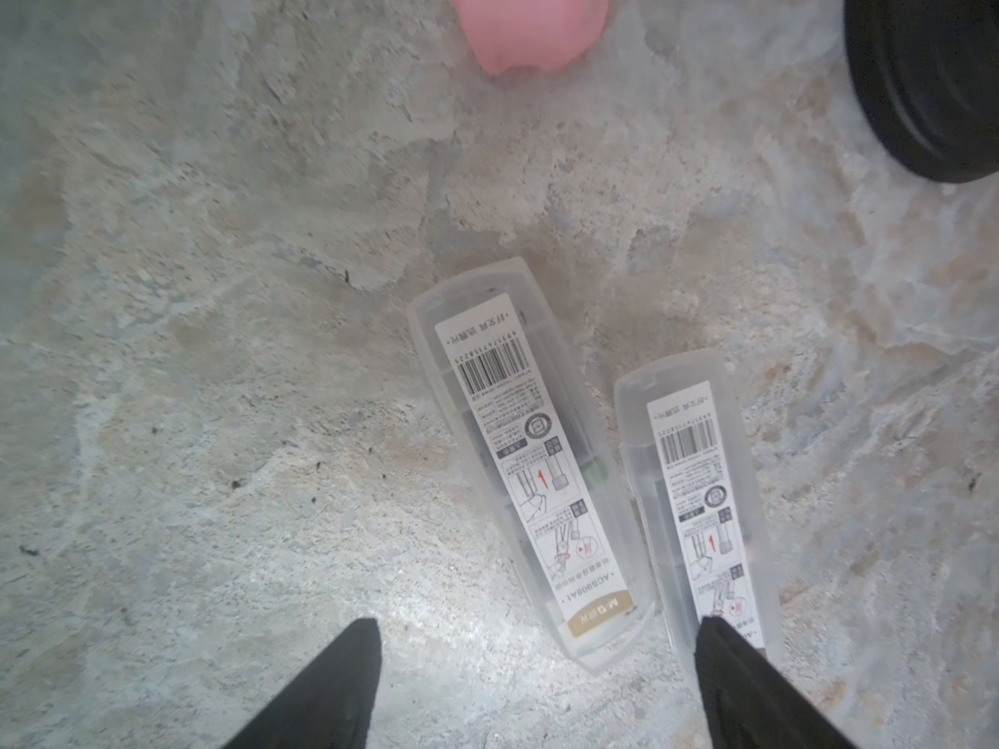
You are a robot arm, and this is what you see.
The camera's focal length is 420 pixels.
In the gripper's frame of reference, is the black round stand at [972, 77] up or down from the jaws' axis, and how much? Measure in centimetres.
up by 11.6cm
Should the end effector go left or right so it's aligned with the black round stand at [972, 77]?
right
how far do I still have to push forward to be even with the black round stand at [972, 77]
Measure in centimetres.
about 12.3cm
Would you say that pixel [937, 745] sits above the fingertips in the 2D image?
no
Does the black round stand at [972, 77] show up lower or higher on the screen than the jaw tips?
higher
